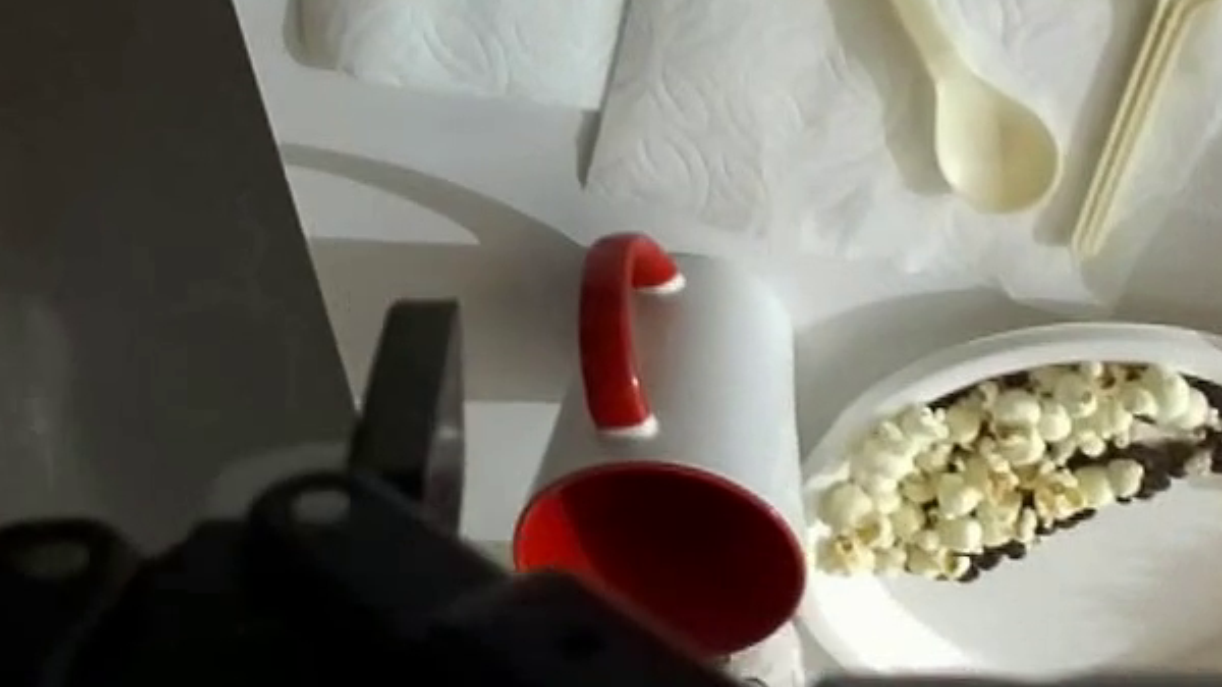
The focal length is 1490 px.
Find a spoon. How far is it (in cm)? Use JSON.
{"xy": [990, 137], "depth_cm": 46.1}
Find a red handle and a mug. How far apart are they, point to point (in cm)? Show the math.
Red handle: at (628, 270), depth ≈ 45.3 cm
Mug: at (664, 514), depth ≈ 45.6 cm
Gap across the image ≈ 7.6 cm
Depth gap = 45.6 − 45.3 = 0.3 cm
Total distance = √(gap across the image² + depth gap²) = √(7.6² + 0.3²) = 7.6 cm
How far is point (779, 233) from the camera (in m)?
0.498
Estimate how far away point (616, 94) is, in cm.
47.6
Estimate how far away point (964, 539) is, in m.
0.539
